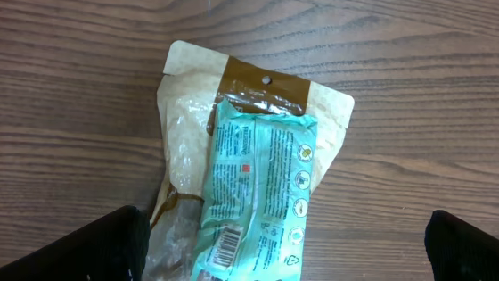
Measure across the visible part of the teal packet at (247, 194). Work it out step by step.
Actual span ≈ 7.3 cm
Edges: (204, 189), (308, 202)
Span in pixels = sqrt((308 - 204)^2 + (202 - 189)^2) = 105 px
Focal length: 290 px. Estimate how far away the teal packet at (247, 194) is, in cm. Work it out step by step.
Distance from the camera = focal length * actual span / span in pixels = 290 * 7.3 / 105 = 20.2 cm
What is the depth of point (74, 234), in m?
0.072
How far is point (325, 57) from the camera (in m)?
0.242
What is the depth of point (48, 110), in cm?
21.2
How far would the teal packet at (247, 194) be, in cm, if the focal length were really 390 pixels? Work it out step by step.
Distance from the camera = focal length * actual span / span in pixels = 390 * 7.3 / 105 = 27.1 cm
